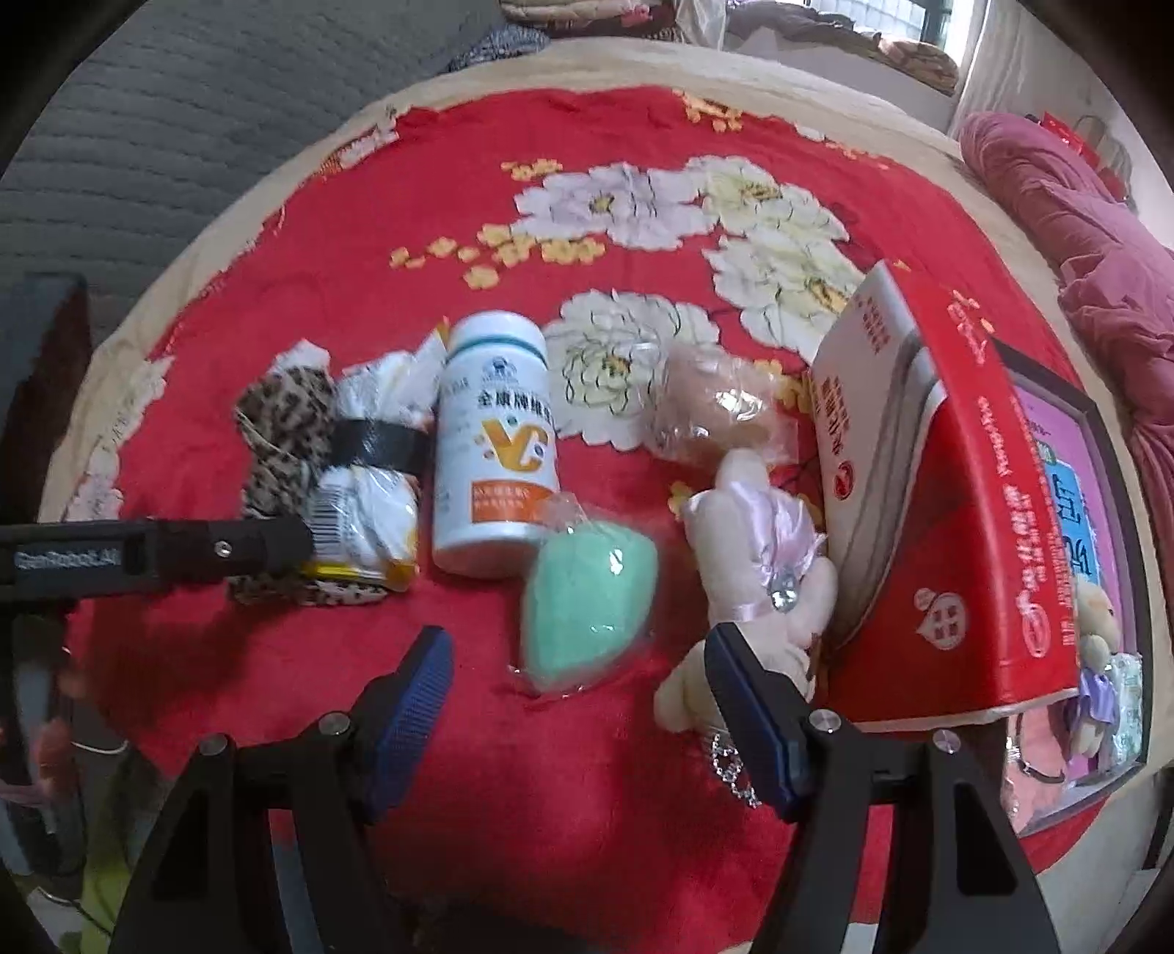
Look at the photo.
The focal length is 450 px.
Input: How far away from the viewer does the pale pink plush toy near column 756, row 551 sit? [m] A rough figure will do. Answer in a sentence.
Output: The pale pink plush toy near column 756, row 551 is at a depth of 0.14 m.
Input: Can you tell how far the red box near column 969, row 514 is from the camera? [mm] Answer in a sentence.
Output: The distance between the lens and the red box near column 969, row 514 is 95 mm.
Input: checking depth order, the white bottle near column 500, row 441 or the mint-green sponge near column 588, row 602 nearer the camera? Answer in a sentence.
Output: Of the white bottle near column 500, row 441 and the mint-green sponge near column 588, row 602, the camera is closer to the mint-green sponge.
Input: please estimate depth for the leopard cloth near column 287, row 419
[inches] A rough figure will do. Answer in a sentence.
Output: Along the camera's viewing axis, the leopard cloth near column 287, row 419 is 6 in out.
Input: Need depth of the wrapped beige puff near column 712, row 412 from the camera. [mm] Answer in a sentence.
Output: The wrapped beige puff near column 712, row 412 is at a depth of 160 mm.
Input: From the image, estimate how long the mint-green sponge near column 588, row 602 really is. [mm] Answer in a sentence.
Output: The overall length of the mint-green sponge near column 588, row 602 works out to 57 mm.
